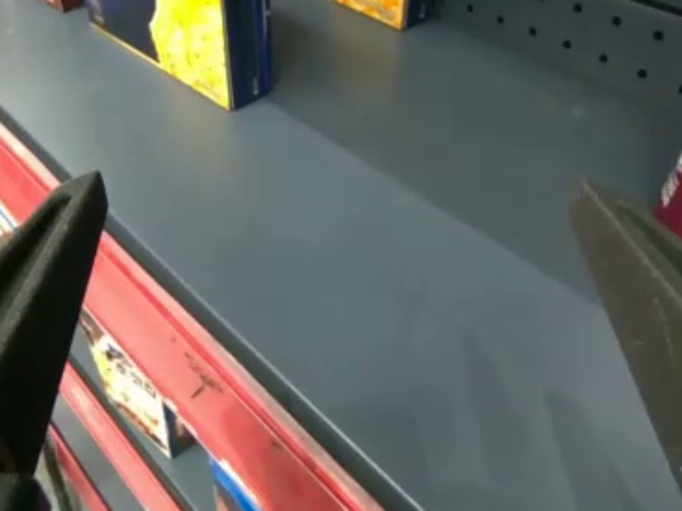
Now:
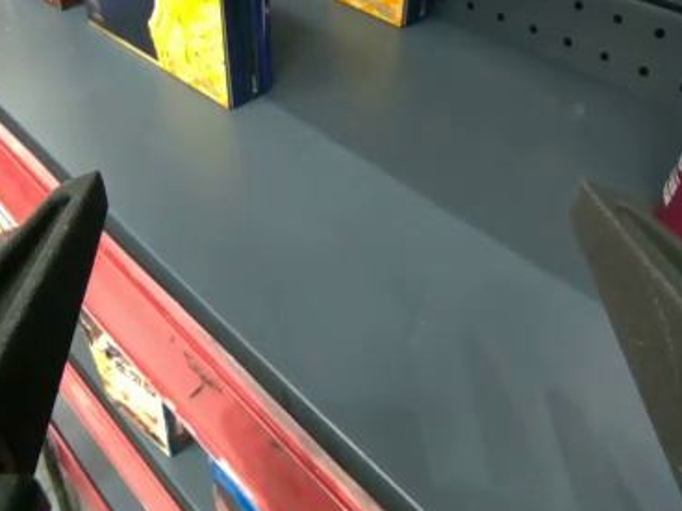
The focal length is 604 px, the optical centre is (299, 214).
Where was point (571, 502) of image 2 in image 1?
[571, 502]
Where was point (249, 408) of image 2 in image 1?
[250, 408]
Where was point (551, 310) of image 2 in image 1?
[550, 310]
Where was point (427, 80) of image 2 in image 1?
[427, 82]
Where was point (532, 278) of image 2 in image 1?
[532, 279]
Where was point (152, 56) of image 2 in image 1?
[153, 58]
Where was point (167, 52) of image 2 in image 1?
[168, 54]
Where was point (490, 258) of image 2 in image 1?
[489, 259]
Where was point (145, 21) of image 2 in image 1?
[146, 23]
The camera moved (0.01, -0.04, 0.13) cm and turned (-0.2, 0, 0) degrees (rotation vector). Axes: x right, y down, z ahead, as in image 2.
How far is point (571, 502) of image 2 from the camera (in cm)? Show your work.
Same point in image 1: (571, 502)
Lens distortion: small
Corrected for the turn = (571, 502) rotated by (0.2, 0, 0) degrees = (571, 499)
Parallax in y = 499 - 502 = -3 px, too small to triangulate
Estimated depth ≈ 19.9 cm
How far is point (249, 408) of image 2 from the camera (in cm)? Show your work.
Same point in image 1: (250, 408)
Lens distortion: small
Corrected for the turn = (250, 408) rotated by (0.2, 0, 0) degrees = (250, 406)
Parallax in y = 406 - 408 = -2 px, too small to triangulate
Estimated depth ≈ 23.6 cm
